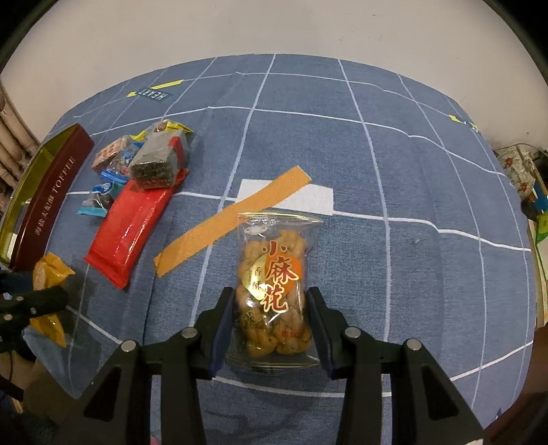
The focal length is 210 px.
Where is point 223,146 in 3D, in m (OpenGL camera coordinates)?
(-0.044, 0.086, -0.185)

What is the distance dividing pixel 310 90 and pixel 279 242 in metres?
0.23

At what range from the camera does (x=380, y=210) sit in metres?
0.15

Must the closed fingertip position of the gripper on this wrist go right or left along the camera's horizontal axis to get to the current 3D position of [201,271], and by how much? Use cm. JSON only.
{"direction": "left", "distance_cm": 4.8}

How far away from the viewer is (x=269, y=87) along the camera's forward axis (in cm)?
23.7

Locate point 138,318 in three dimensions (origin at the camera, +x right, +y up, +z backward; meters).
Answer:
(-0.095, -0.060, -0.122)

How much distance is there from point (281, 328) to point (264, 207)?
0.289ft

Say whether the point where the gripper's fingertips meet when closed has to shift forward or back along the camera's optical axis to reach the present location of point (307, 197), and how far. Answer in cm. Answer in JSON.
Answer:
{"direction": "forward", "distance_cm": 2.7}

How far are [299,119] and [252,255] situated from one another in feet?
0.54

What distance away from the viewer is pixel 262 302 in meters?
0.10

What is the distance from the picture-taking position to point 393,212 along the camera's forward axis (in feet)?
0.48

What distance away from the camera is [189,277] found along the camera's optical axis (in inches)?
5.31

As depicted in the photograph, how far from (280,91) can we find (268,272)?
9.57 inches

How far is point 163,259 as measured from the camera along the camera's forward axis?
140mm

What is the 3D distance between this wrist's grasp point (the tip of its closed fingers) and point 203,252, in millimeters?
55

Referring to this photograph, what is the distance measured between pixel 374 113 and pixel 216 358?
11.31 inches

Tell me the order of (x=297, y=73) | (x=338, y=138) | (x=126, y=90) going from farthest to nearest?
(x=126, y=90), (x=297, y=73), (x=338, y=138)

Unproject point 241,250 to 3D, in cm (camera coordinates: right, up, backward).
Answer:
(-1.7, -0.9, -12.7)

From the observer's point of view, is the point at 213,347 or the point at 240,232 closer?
the point at 213,347

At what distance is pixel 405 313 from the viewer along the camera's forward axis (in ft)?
0.38

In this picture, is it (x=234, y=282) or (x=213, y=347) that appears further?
(x=234, y=282)

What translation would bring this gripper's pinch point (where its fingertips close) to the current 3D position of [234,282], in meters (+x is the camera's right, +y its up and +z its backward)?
(-0.024, 0.007, -0.003)

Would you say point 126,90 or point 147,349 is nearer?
point 147,349

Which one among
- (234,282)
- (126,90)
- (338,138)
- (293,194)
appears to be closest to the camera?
(234,282)

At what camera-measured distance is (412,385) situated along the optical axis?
43mm

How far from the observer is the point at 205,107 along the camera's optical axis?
222 mm

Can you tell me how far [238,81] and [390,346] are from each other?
34.7cm
